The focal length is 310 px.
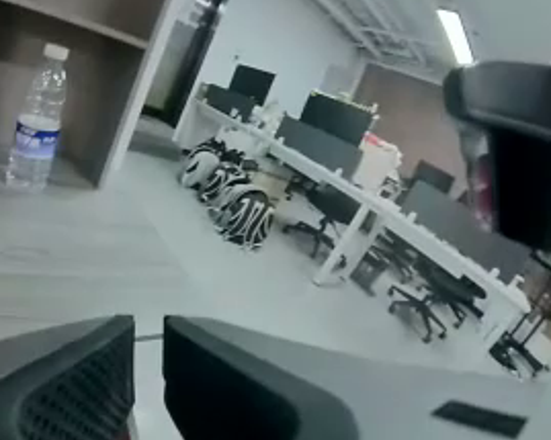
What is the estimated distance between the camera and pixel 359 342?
6.857ft

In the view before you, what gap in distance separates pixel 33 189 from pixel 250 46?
3502 millimetres

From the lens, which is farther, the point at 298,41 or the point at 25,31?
the point at 298,41

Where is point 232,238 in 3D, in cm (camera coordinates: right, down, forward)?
(-30.1, 13.6, 224.0)

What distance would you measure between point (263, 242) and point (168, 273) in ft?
7.256

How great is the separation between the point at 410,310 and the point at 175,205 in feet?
7.732

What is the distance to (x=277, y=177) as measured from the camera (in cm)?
286.3

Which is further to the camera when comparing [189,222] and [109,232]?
[189,222]

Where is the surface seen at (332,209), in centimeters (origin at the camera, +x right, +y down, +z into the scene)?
(48.3, -8.2, 274.0)

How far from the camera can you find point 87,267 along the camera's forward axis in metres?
0.311

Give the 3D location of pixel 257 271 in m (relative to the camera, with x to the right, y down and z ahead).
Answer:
(-0.118, 0.351, 2.168)

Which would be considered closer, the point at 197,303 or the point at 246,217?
the point at 197,303

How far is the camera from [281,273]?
2326mm

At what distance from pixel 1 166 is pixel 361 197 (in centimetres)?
214.0

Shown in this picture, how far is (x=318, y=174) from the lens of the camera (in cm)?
241.5

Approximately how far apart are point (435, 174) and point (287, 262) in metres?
2.512

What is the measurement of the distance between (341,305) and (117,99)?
224.0 cm

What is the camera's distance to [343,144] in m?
2.328

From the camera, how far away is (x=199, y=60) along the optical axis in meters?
2.980

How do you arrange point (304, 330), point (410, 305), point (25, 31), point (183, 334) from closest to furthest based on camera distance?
1. point (183, 334)
2. point (25, 31)
3. point (304, 330)
4. point (410, 305)

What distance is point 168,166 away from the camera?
295.0 cm

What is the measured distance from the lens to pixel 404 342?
240.9 cm

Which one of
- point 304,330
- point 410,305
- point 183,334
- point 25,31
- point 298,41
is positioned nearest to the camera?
point 183,334
